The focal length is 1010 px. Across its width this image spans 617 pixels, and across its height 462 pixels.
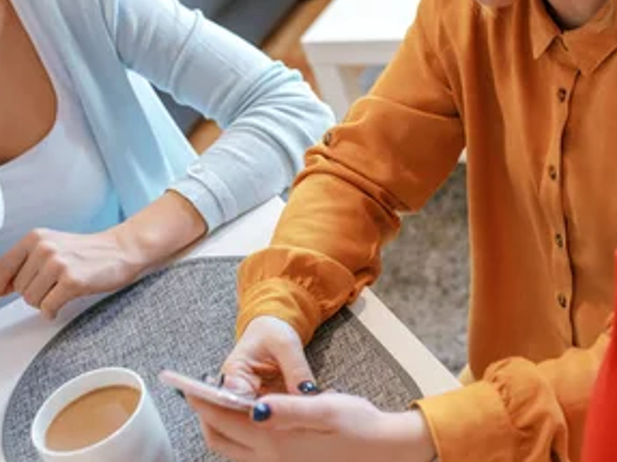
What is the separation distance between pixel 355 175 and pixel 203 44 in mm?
351

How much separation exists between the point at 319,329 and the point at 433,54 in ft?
1.09

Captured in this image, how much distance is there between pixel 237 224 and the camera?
1.15 meters

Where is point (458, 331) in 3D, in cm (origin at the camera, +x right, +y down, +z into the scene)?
(30, 20, 199)

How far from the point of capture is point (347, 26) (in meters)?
1.99

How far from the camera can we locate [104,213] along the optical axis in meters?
1.38

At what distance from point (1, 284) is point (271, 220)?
287 mm

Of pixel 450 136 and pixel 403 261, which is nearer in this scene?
pixel 450 136

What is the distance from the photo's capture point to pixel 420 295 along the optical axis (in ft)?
6.98

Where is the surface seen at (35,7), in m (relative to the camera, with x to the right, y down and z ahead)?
(-0.34, -0.28, 1.30)

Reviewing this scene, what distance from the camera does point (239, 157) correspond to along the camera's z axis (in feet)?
3.90

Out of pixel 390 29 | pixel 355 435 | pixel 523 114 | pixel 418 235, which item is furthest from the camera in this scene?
pixel 418 235

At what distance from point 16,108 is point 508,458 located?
84 cm

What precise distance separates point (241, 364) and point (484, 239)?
0.40 metres

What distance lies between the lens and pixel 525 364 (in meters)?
0.83

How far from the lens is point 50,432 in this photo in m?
0.87

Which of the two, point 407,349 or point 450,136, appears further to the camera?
point 450,136

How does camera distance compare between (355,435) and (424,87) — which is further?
(424,87)

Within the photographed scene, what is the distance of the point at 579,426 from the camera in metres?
0.83

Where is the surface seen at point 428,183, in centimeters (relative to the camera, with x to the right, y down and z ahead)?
(14, -5, 113)

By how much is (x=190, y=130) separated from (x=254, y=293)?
6.52ft

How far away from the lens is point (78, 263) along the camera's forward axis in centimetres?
107

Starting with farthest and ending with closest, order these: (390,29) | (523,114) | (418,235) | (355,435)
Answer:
(418,235) → (390,29) → (523,114) → (355,435)
